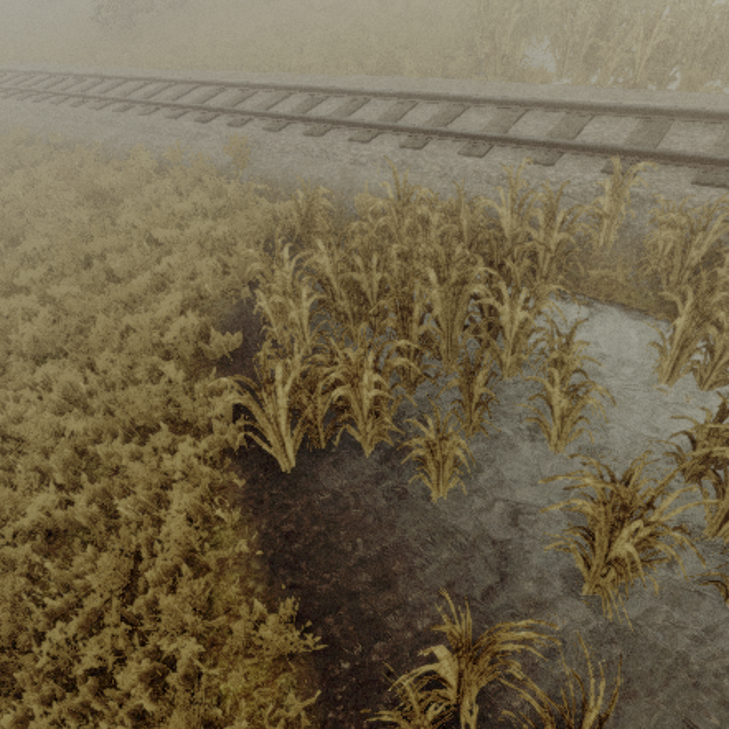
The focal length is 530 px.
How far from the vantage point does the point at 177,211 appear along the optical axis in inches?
399

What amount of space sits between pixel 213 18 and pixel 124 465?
22885 mm

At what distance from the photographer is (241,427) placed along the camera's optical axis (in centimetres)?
664

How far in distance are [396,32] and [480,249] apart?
12.4 metres

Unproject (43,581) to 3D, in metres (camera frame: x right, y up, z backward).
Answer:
(-3.62, -2.44, -5.52)

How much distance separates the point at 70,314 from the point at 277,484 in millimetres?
5010

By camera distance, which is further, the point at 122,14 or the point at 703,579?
the point at 122,14

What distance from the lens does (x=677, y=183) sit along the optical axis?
8.36 metres

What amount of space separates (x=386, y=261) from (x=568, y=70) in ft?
31.5

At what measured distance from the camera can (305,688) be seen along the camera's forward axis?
4635mm

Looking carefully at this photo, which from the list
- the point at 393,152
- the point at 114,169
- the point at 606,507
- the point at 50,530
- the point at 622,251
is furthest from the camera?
the point at 114,169

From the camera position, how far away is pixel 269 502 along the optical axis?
601 centimetres

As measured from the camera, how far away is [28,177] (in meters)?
13.1

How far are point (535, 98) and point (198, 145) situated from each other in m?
7.51

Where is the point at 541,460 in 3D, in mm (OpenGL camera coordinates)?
(1930, -1081, -6155)

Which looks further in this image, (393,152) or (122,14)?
(122,14)

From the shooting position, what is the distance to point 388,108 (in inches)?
473

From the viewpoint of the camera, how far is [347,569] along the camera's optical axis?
17.7 feet

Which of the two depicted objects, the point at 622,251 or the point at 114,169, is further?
the point at 114,169

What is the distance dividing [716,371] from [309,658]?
17.3 feet

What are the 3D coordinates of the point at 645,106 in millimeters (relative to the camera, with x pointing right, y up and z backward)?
(4732, 4421, -9755)

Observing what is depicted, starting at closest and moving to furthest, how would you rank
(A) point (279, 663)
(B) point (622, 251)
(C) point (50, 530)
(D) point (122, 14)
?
1. (A) point (279, 663)
2. (C) point (50, 530)
3. (B) point (622, 251)
4. (D) point (122, 14)

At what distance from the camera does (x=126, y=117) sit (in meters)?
14.4
